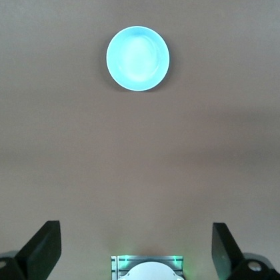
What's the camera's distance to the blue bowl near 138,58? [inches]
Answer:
That's 20.9 inches.
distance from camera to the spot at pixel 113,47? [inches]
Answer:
About 19.7 inches.
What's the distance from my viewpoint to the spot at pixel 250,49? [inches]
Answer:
About 20.4 inches from the camera.
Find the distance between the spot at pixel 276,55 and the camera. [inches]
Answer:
The depth is 20.5 inches.
